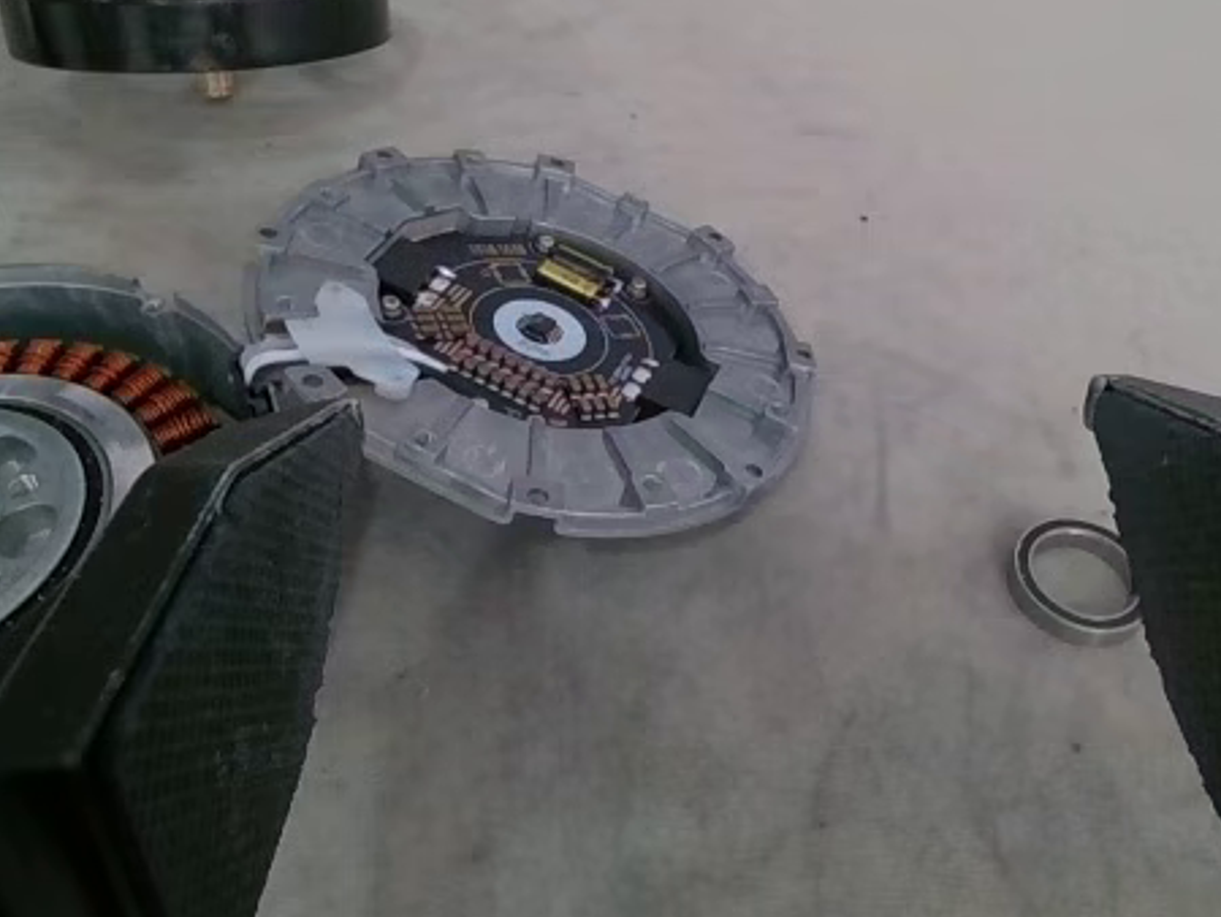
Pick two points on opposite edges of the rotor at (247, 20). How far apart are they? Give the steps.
Actual size ~ 7.6 cm
Edge pixels: (1, 20), (389, 20)
Size in pixels = 389 - 1 = 388 px
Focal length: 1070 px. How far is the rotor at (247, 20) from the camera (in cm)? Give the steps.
Distance from the camera = focal length * actual size / size in pixels = 1070 * 7.6 / 388 = 21.0 cm
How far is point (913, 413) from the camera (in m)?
0.17
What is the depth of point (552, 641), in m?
0.14
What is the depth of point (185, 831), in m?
0.06
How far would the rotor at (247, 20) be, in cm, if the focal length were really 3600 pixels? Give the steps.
Distance from the camera = focal length * actual size / size in pixels = 3600 * 7.6 / 388 = 70.5 cm
